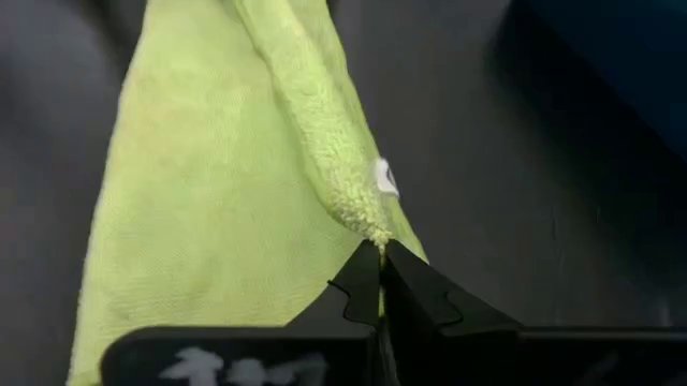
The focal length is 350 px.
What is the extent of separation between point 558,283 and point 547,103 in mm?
113

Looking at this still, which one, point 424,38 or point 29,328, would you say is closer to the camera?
point 29,328

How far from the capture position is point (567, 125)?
0.194 meters

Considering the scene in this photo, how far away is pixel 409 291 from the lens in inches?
2.88

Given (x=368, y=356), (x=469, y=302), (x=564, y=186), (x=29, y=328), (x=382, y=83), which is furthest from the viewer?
(x=382, y=83)

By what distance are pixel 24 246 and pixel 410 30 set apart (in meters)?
0.255

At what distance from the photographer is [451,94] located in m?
0.210

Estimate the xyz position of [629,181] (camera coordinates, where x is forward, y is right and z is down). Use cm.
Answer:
(17.2, 14.1, -0.7)

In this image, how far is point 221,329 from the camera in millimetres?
37

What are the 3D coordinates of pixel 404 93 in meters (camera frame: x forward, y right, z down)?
(0.211, 0.036, -0.061)

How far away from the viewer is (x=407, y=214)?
6.45 inches

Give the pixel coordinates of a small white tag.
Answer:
(383,178)

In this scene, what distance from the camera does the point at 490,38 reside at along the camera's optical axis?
24.1 cm

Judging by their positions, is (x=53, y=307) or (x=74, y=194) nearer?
(x=53, y=307)

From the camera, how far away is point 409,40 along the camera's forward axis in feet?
0.793

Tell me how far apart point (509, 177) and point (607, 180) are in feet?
0.158

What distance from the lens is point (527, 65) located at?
8.83 inches

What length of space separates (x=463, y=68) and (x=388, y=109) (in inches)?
2.50
